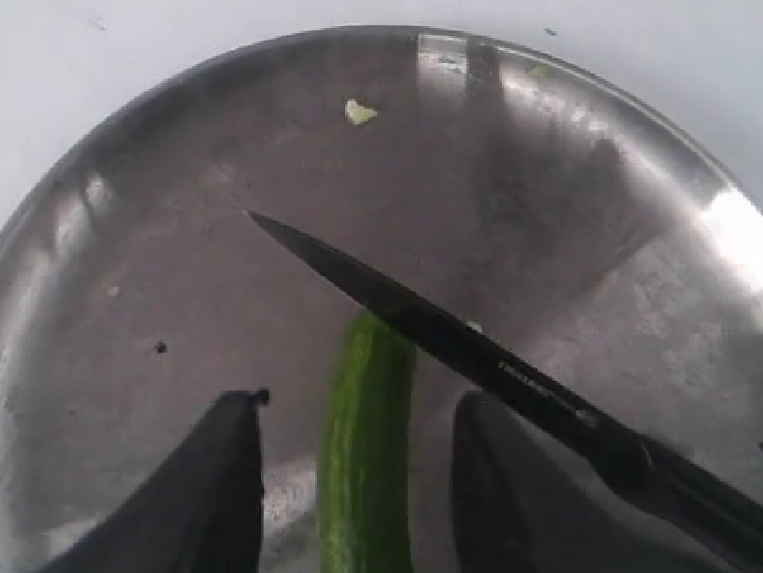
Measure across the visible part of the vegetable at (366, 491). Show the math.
Real size ≈ 2.3 cm
Edges: (317, 494), (406, 489)
Size in pixels = sqrt((406 - 317)^2 + (494 - 489)^2) = 89 px
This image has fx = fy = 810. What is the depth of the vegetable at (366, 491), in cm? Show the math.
Depth = focal length * real size / size in pixels = 810 * 2.3 / 89 = 20.9 cm
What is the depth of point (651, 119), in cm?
27.8
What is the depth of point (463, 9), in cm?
31.2
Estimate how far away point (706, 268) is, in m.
0.263
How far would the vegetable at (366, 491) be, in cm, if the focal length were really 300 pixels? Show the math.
Depth = focal length * real size / size in pixels = 300 * 2.3 / 89 = 7.8 cm
